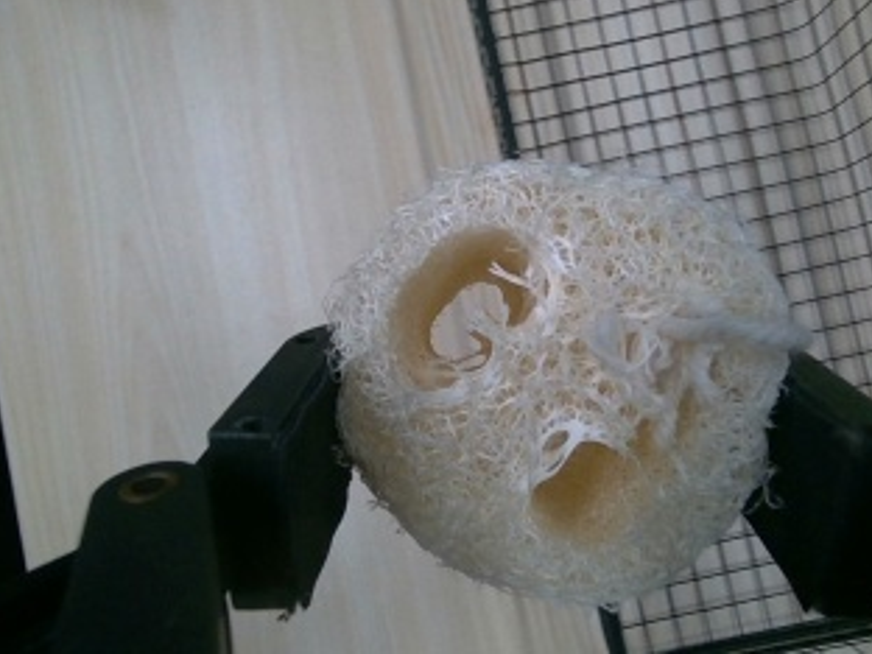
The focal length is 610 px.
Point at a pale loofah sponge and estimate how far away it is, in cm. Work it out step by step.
Location: (568, 333)
Edge pixels: (482, 580), (615, 173)
Size in the image = √((615 - 482)² + (580 - 173)²) = 428 px
Physical size ≈ 5.7 cm
Depth = focal length · physical size / size in the image = 610 · 5.7 / 428 = 8.1 cm
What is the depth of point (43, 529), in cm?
26.7
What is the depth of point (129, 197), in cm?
27.5
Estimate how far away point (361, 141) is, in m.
0.27
